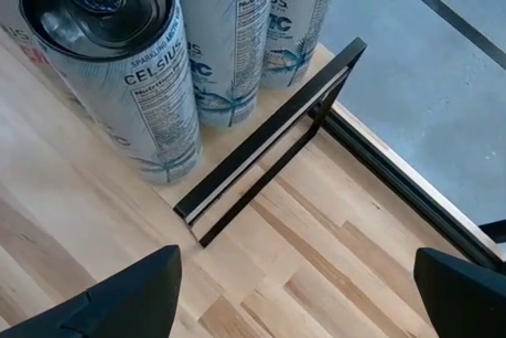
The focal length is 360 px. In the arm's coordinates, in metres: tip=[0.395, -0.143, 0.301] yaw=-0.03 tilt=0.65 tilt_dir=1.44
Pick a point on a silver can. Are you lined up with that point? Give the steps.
Silver can: at (297, 16)
Going straight down, the gripper lands at: (262, 291)
Offset right in the picture: about 0.007 m
Offset up in the picture: about 0.155 m
Picture right, in the arm's axes = (cos(yaw), sin(yaw)) = (cos(-0.03), sin(-0.03)) = (1.000, -0.030)
Picture up, in the arm's axes = (-sin(yaw), cos(yaw)) = (0.030, 1.000)
Move = offset right * picture right + offset up * picture up = 0.007 * (1.000, -0.030) + 0.155 * (0.030, 1.000) = (0.012, 0.155) m
New position = tip + move = (0.395, -0.143) + (0.012, 0.155) = (0.407, 0.012) m
Distance to move = sqrt(0.012^2 + 0.155^2) = 0.155 m
Lined up (within 0.02 m)? 0.155 >= 0.02, so no
